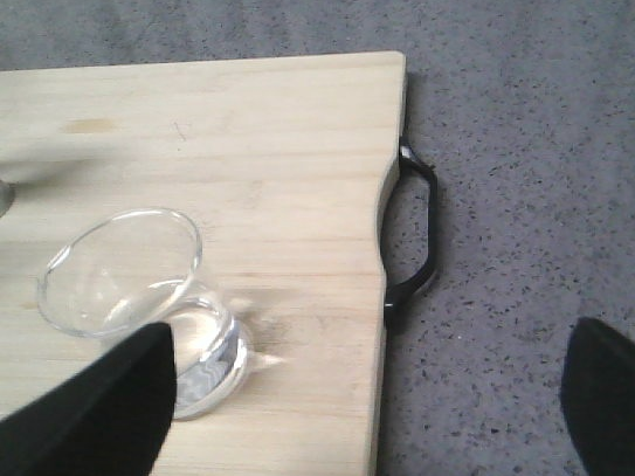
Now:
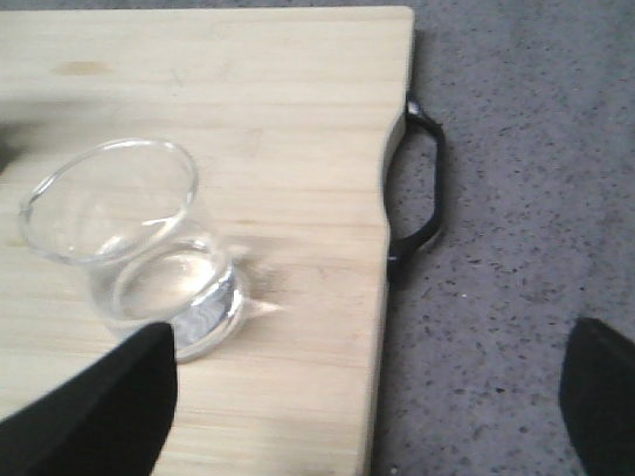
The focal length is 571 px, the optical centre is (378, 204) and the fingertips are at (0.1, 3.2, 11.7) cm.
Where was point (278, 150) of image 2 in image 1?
[278, 201]
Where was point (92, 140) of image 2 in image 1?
[99, 199]
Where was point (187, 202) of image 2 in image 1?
[193, 268]
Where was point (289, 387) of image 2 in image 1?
[292, 439]
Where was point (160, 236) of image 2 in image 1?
[169, 304]
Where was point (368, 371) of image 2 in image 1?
[368, 419]
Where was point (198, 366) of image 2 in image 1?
[205, 422]
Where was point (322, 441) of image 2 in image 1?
out of view
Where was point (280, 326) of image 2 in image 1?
[282, 379]
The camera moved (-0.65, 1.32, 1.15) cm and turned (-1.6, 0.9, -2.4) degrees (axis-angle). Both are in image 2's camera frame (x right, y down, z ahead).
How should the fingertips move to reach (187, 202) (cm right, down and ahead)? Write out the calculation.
Match in image 1: (193, 268)
Lens distortion: small
Corrected for the turn = (193, 268) rotated by (1.6, -0.9, 2.4) degrees = (181, 244)
Parallax in y = 244 − 202 = 42 px
Pixels from centre = 244 − 204 = 40 px
Depth = (focal length × move down − pixels from centre × move ahead) / parallax = (571 × 1.32 − 40 × 1.15) / 42 = (753.72 − 46) / 42 = 707.72 / 42 = 16.9 cm
Right of the camera = (x − centre x) × depth / focal length = (187 − 378) × 16.9 / 571 = -5.7 cm
Down from the camera = (y − centre y) × depth / focal length = (202 − 204) × 16.9 / 571 = -0.1 cm
Offset = (right, down, depth) − fingertips = (-5.7, -0.1, 16.9) − (0.1, 3.2, 11.7) = (-5.8, -3.3, 5.2) cm
Between the fingers? no
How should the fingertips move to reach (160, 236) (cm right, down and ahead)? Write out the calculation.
Match in image 1: (169, 304)
Lens distortion: small
Corrected for the turn = (169, 304) rotated by (1.6, -0.9, 2.4) degrees = (156, 279)
Parallax in y = 279 − 236 = 43 px
Pixels from centre = 279 − 204 = 75 px
Depth = (focal length × move down − pixels from centre × move ahead) / parallax = (571 × 1.32 − 75 × 1.15) / 43 = (753.72 − 86.25) / 43 = 667.47 / 43 = 15.5 cm
Right of the camera = (x − centre x) × depth / focal length = (160 − 378) × 15.5 / 571 = -5.9 cm
Down from the camera = (y − centre y) × depth / focal length = (236 − 204) × 15.5 / 571 = 0.9 cm
Offset = (right, down, depth) − fingertips = (-5.9, 0.9, 15.5) − (0.1, 3.2, 11.7) = (-6.0, -2.3, 3.8) cm
Between the fingers? no
